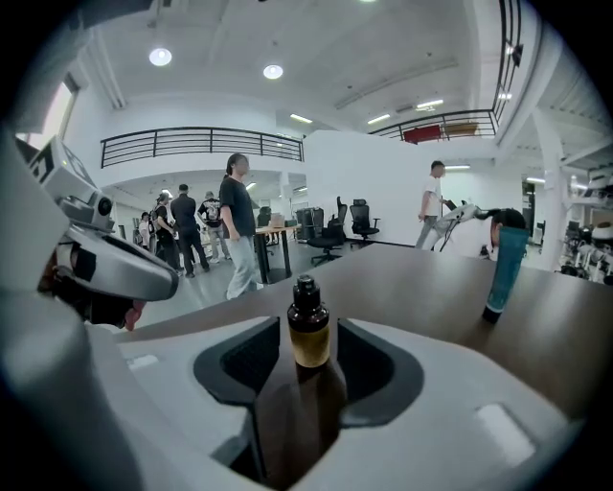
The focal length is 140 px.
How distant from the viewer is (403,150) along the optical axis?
2386mm

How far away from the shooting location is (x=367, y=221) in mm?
3273

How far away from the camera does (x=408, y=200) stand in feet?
8.595

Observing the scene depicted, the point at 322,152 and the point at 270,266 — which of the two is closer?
the point at 270,266

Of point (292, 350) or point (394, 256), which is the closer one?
point (292, 350)

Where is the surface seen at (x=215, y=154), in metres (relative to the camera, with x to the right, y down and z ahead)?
(-2.369, -2.418, 2.963)

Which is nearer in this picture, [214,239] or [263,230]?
[263,230]

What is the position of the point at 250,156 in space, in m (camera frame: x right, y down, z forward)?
(-1.629, -2.597, 3.516)

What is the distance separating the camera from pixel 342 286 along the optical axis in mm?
234

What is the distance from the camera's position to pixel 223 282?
6.869 feet

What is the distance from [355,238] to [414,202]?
5.432 feet

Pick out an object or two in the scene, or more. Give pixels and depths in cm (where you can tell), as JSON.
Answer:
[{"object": "small amber bottle", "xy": [309, 339], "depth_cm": 9.5}, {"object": "teal tube", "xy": [503, 268]}]

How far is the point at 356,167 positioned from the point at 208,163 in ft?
12.169

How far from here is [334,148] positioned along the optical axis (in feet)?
11.359

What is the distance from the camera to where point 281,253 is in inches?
132.34

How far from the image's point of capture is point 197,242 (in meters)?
2.363

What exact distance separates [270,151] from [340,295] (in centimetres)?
501.3

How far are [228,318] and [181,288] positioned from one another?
8.707ft
